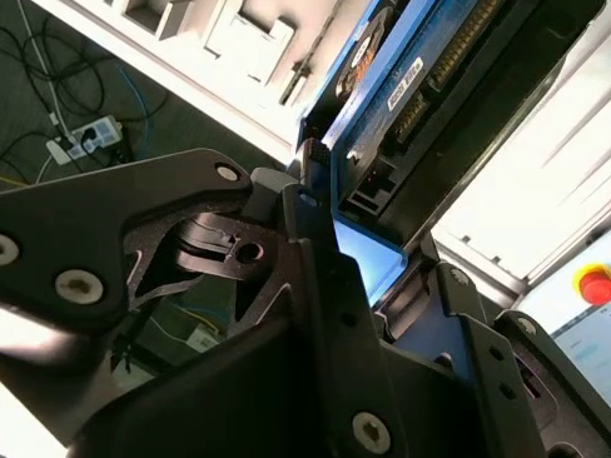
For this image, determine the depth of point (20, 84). roughly 130.1 centimetres
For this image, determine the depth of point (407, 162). roughly 13.1 centimetres
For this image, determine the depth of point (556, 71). roughly 11.9 centimetres
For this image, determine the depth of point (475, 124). roughly 12.3 centimetres
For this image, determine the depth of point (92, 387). roughly 6.7 centimetres
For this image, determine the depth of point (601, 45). roughly 38.8 centimetres
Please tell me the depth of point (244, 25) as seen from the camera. roughly 40.2 centimetres
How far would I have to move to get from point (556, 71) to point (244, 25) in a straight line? roughly 33.0 centimetres
